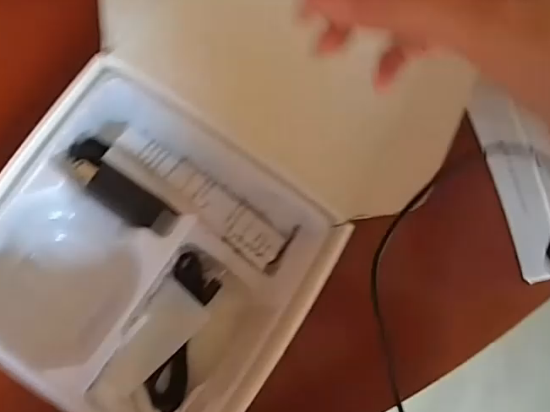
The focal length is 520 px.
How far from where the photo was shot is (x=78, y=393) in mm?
239

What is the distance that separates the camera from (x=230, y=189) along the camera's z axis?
1.057 feet

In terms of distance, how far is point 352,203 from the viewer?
30.3cm

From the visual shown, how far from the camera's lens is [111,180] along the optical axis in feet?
0.984

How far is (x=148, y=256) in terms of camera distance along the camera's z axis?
10.43 inches
